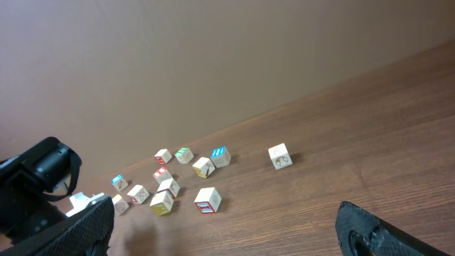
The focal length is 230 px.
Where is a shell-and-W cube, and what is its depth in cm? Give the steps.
Location: (204, 168)
Edge pixels: (196, 174), (210, 161)
Size in the image = sqrt((210 - 196)^2 + (174 - 161)^2) = 19 px
Physical size: about 3.9 cm
Distance from the camera = focal length * physical size / size in the image = 230 * 3.9 / 19 = 47.2 cm
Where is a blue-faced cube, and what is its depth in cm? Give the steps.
Location: (220, 156)
Edge pixels: (216, 149), (225, 165)
Size in the image = sqrt((225 - 216)^2 + (165 - 149)^2) = 18 px
Physical size: about 3.9 cm
Distance from the camera = focal length * physical size / size in the image = 230 * 3.9 / 18 = 49.8 cm
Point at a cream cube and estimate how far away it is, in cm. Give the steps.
Location: (207, 202)
Edge pixels: (202, 213), (214, 188)
Size in the image = sqrt((214 - 202)^2 + (213 - 188)^2) = 28 px
Physical size: about 4.7 cm
Distance from the camera = focal length * physical size / size in the image = 230 * 4.7 / 28 = 38.6 cm
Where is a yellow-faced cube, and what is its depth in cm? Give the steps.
Location: (161, 203)
Edge pixels: (151, 208), (171, 198)
Size in the image = sqrt((171 - 151)^2 + (208 - 198)^2) = 22 px
Physical size: about 4.1 cm
Distance from the camera = focal length * physical size / size in the image = 230 * 4.1 / 22 = 42.9 cm
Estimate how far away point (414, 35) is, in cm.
51.1
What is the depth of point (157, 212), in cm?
43.6
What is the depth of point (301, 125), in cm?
48.5
